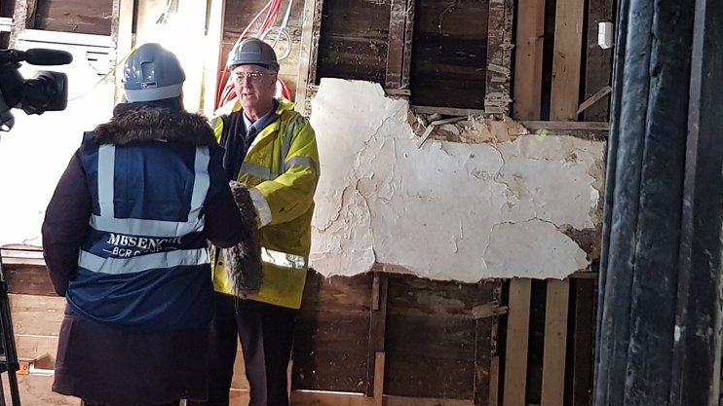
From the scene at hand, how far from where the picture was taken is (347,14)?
408 cm

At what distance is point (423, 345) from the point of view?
13.3ft

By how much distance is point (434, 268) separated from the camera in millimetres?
3925

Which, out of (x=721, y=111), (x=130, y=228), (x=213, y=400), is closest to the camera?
(x=721, y=111)

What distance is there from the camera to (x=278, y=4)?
410cm

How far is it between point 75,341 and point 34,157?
210cm

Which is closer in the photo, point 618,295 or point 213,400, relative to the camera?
point 618,295

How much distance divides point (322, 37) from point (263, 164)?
1.02 m

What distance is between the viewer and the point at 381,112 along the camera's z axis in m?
3.96

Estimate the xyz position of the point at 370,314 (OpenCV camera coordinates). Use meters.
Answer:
(0.05, 0.55, 4.07)

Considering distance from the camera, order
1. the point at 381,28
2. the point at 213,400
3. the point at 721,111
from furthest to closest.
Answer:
1. the point at 381,28
2. the point at 213,400
3. the point at 721,111

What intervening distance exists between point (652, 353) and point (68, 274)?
1672 mm

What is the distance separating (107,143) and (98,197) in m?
0.16

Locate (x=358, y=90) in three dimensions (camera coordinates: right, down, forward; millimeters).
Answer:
(-13, -544, 3983)

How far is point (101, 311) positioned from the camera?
2.39m

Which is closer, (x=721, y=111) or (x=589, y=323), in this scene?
(x=721, y=111)

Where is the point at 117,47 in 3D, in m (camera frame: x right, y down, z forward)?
(-1.22, -0.78, 4.19)

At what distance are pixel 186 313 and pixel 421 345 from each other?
184 centimetres

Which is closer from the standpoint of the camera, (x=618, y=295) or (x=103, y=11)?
(x=618, y=295)

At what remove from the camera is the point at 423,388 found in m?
4.05

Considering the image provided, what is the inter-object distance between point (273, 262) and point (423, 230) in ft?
2.87

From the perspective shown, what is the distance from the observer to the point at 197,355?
249cm

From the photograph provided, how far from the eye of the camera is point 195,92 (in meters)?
4.13
